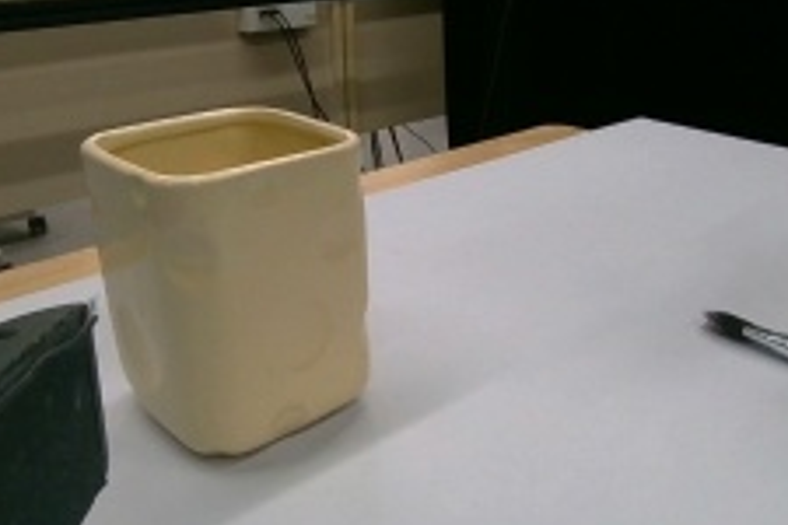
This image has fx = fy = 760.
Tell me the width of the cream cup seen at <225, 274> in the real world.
About 9.9 centimetres across.
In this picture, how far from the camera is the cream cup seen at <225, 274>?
Approximately 24.2 centimetres.
